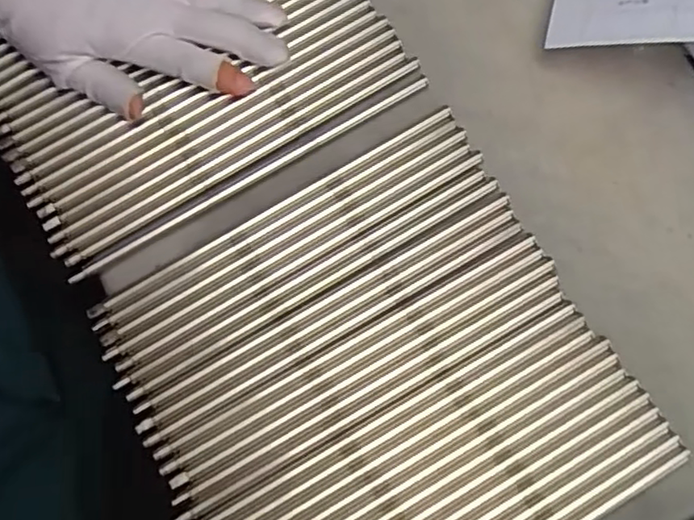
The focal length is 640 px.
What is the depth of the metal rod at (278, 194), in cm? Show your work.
Edges: (103, 285), (434, 97)
Physical size ≈ 20.9 cm
Apparent size = √((434 − 103)² + (285 − 97)²) = 381 px
Distance = focal length × physical size ÷ apparent size = 640 × 20.9 ÷ 381 = 35.1 cm
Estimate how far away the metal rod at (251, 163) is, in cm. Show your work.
Edges: (55, 258), (408, 62)
Physical size ≈ 22.6 cm
Apparent size = √((408 − 55)² + (258 − 62)²) = 404 px
Distance = focal length × physical size ÷ apparent size = 640 × 22.6 ÷ 404 = 35.8 cm
